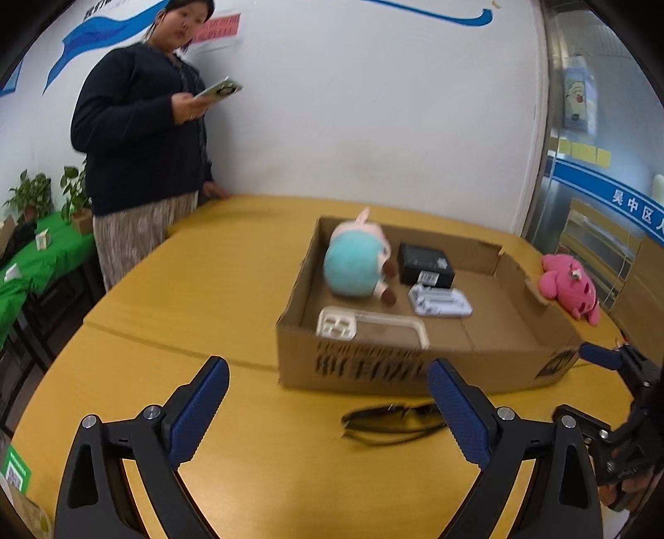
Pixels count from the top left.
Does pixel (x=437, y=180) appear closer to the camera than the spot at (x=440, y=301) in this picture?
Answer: No
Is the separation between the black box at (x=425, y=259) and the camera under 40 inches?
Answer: Yes
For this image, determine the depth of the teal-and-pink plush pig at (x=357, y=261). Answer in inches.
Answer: Depth: 14.0 inches.
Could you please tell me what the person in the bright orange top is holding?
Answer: The person's top is actually dark navy rather than orange, and they are holding what looks like a phone.
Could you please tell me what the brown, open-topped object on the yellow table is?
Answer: It is a shallow cardboard box.
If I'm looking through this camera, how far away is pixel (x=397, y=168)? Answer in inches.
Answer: Somewhere near 34.5 inches.
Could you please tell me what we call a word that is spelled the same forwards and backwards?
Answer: Such a word is called a palindrome.
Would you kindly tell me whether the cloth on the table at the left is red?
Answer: No, the cloth on that table is green.
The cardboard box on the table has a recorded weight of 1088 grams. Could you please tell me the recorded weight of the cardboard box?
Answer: 1088 grams
